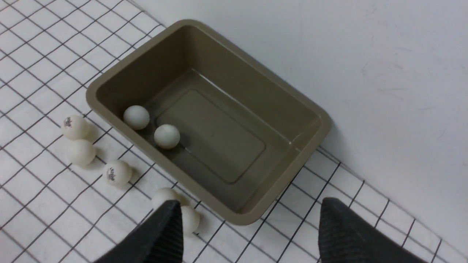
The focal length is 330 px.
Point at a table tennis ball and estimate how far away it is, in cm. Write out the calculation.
Position in the image: (135, 114)
Opposite edges: (126, 109), (146, 125)
Apparent span = sqrt((146 - 126)^2 + (125 - 109)^2) = 26 px
Actual span ≈ 3.9 cm
Distance from the camera = focal length * actual span / apparent span = 330 * 3.9 / 26 = 49.5 cm
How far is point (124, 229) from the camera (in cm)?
47.7
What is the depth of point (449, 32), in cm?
30.4
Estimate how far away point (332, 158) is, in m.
0.568
